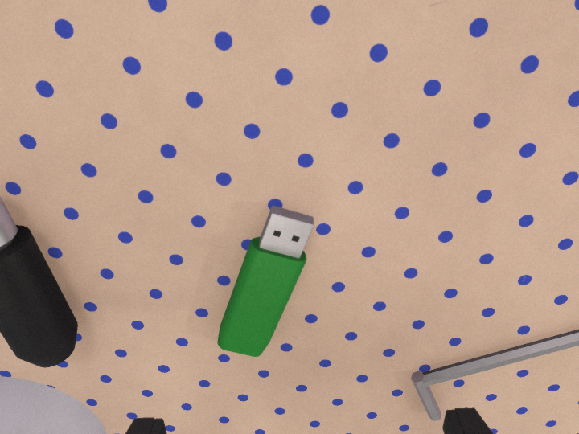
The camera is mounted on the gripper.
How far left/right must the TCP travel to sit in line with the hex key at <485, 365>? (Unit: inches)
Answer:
Close to 2.5in to the right.
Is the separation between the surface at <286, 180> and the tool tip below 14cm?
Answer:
Yes.
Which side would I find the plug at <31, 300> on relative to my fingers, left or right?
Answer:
That's left.
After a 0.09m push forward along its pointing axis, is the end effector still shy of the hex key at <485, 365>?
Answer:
No.
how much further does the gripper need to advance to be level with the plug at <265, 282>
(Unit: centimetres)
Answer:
Approx. 3.5cm.
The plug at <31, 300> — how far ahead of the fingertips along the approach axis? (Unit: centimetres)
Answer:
About 2.8cm along the axis.
